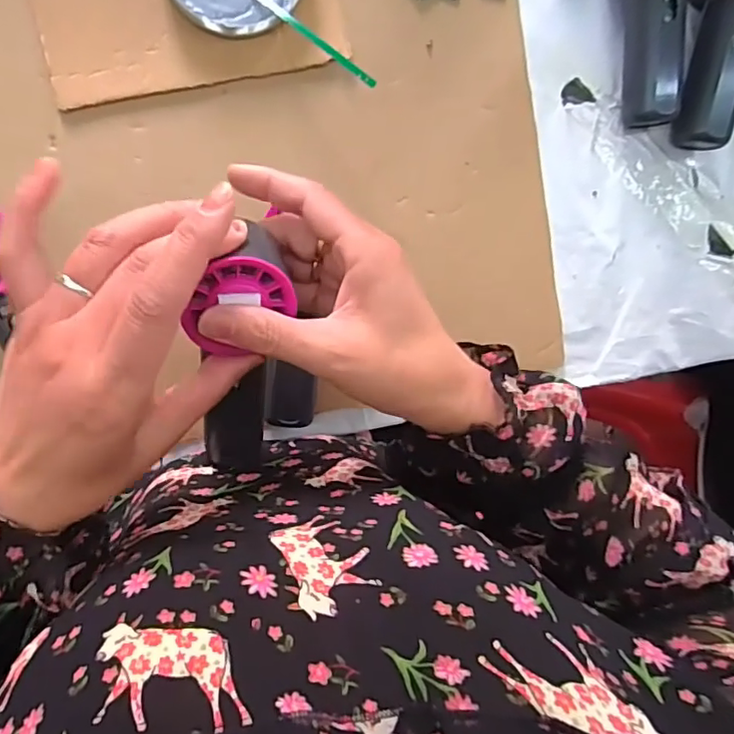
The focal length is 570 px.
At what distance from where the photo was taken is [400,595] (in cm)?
22.0

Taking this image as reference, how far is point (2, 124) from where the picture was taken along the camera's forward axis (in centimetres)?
34.3

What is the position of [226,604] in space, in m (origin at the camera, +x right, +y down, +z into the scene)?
(-0.054, 0.087, 0.204)

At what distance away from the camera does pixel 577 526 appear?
314 mm

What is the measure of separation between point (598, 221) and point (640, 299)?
7.0 centimetres

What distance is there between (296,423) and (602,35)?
37.1cm

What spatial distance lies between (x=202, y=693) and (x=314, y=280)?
0.701 ft

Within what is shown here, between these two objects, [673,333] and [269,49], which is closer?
[269,49]

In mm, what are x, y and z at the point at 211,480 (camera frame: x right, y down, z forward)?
(-96, 68, 329)

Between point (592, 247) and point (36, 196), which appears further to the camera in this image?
point (592, 247)

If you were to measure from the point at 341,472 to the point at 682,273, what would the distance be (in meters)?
0.34

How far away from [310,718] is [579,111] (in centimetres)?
44.9

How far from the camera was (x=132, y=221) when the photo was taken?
0.23 meters

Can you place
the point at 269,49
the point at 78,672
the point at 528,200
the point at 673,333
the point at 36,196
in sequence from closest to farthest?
the point at 78,672 < the point at 36,196 < the point at 269,49 < the point at 528,200 < the point at 673,333

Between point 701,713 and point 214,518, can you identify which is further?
point 214,518

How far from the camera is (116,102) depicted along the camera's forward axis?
360 mm

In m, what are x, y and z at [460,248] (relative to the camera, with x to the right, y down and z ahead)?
(0.065, -0.090, 0.441)

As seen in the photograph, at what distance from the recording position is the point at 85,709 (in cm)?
17.3

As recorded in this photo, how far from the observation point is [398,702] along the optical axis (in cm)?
19.5

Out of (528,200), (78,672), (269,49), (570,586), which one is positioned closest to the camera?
(78,672)

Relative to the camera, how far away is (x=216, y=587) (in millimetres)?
208

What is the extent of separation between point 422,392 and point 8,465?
18.7 cm

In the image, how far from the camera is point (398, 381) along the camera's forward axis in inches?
10.55
